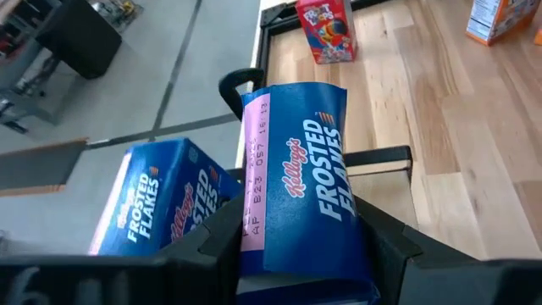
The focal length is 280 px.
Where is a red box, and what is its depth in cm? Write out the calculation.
Position in the image: (326, 18)
Edges: (306, 33), (353, 25)
Span in pixels = √((353 − 306)² + (33 − 25)²) = 48 px
Real span ≈ 7.8 cm
Distance from the camera = focal length × real span ÷ span in pixels = 280 × 7.8 ÷ 48 = 45.5 cm
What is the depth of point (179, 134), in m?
1.990
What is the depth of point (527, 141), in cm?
32.0
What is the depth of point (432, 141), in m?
0.363
